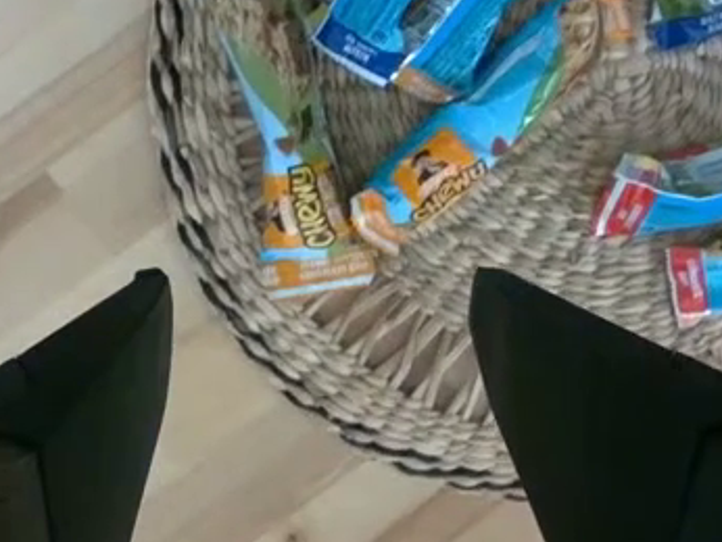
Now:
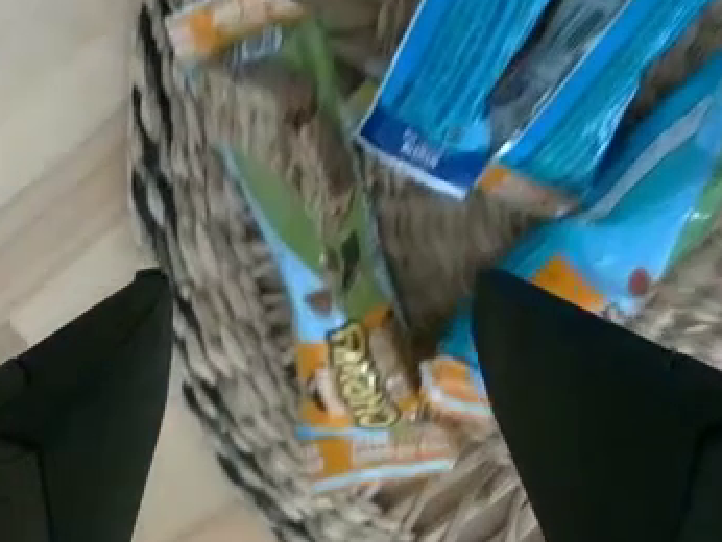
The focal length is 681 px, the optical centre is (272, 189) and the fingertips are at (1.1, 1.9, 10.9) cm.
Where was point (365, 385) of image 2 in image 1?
[313, 210]
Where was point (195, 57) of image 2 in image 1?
out of view
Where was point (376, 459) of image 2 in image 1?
[317, 276]
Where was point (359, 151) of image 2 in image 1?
[315, 51]
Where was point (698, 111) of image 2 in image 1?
[537, 36]
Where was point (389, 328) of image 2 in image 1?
[330, 176]
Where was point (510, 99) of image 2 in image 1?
[417, 21]
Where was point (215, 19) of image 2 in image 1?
out of view
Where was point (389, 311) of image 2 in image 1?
[331, 165]
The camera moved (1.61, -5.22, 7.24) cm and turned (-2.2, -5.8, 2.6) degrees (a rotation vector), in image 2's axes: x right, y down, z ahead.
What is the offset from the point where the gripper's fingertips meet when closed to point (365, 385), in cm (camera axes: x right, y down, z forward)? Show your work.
In image 1: (313, 210)
Lens distortion: small
With the camera's turn undone = (313, 210) rotated by (2.2, 5.8, -2.6) degrees = (383, 180)
Disparity in y = 180 - 385 = -205 px
Pixels from centre = 180 - 189 = -9 px
Depth = (focal length × move down - pixels from centre × move ahead) / disparity = (681 × (-5.22) - (-9) × 7.24) / (-205) = (-3554.82 - (-65.16)) / (-205) = -3489.66 / (-205) = 17.0 cm
Right of the camera = (x - centre x) × depth / focal length = (365 - 272) × 17.0 / 681 = 2.3 cm
Down from the camera = (y - centre y) × depth / focal length = (385 - 189) × 17.0 / 681 = 4.9 cm
From the fingertips = (right, down, depth) - fingertips = (2.3, 4.9, 17.0) - (1.1, 1.9, 10.9) = (1.2, 3.0, 6.1) cm
Would the fingertips close on that exact spot? no
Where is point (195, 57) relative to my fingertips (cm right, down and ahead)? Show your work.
In image 1: out of view, so can't triangulate
Estimated depth ≈ 17.1 cm
Right of the camera = (x - centre x) × depth / focal length = (195 - 272) × 17.1 / 681 = -1.9 cm
Down from the camera = (y - centre y) × depth / focal length = (57 - 189) × 17.1 / 681 = -3.3 cm
From the fingertips = (right, down, depth) - fingertips = (-1.9, -3.3, 17.1) - (1.1, 1.9, 10.9) = (-3.0, -5.2, 6.2) cm
Would the fingertips close on that exact spot? no
